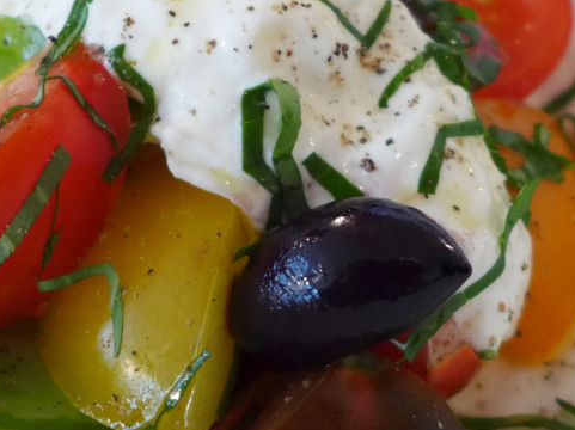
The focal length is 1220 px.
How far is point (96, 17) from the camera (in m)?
0.146
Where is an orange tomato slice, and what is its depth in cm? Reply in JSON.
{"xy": [554, 240], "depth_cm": 16.8}
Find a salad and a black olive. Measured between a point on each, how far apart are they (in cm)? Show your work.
Salad: at (187, 217), depth ≈ 14.4 cm
Black olive: at (341, 281), depth ≈ 12.9 cm
Difference across the image ≈ 1.8 cm
Depth difference = 14.4 - 12.9 = 1.5 cm
Total distance = √(difference across the image² + depth difference²) = √(1.8² + 1.5²) = 2.3 cm
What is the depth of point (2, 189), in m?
0.137
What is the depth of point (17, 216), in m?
0.137
